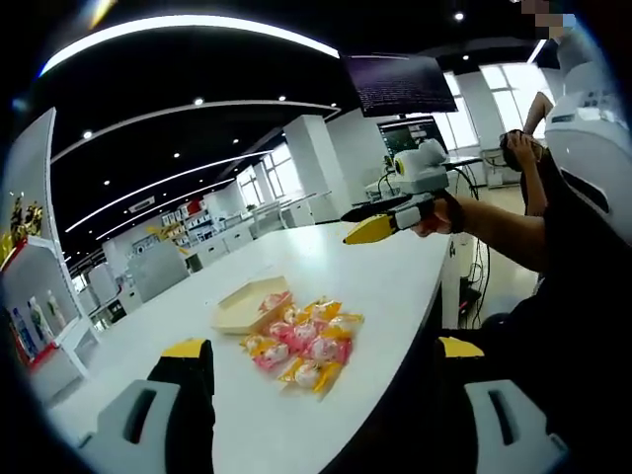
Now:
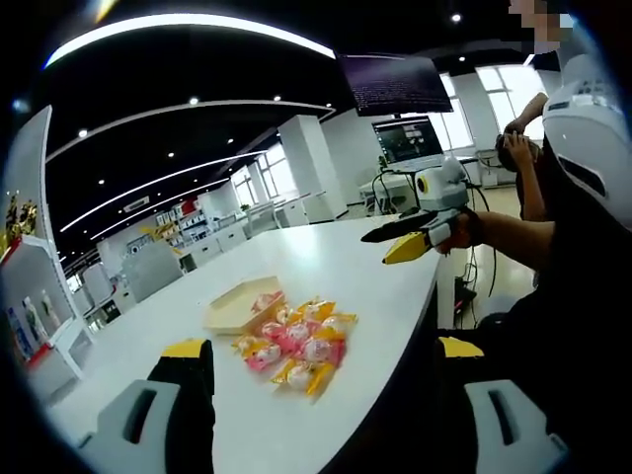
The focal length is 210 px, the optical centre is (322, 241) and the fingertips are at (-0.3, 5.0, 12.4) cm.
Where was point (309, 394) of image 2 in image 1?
[316, 392]
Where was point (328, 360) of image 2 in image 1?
[335, 359]
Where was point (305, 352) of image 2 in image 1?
[313, 351]
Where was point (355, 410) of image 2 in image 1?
[360, 407]
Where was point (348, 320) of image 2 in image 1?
[354, 319]
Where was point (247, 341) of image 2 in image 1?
[255, 340]
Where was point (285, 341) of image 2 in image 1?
[293, 340]
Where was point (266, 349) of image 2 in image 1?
[273, 348]
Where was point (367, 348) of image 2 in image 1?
[373, 346]
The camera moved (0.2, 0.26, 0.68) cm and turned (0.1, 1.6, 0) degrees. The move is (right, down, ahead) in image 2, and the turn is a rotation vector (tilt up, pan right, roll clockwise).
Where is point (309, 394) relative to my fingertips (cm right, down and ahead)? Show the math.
In image 1: (316, 392)
Lens distortion: too large to triangulate
Depth by eye ≈ 19.6 cm
Right of the camera ≈ -1.6 cm
Down from the camera ≈ 17.8 cm
From the fingertips = (right, down, depth) − fingertips = (-1.6, 17.8, 19.6) − (-0.3, 5.0, 12.4) = (-1.3, 12.8, 7.2) cm
Between the fingers? no
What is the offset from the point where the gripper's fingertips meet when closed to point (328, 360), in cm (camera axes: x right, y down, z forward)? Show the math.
In image 1: (335, 359)
Lens distortion: too large to triangulate
Depth by eye ≈ 23.3 cm
Right of the camera ≈ 0.7 cm
Down from the camera ≈ 15.0 cm
From the fingertips = (right, down, depth) − fingertips = (0.7, 15.0, 23.3) − (-0.3, 5.0, 12.4) = (1.0, 10.0, 10.9) cm
Between the fingers? no
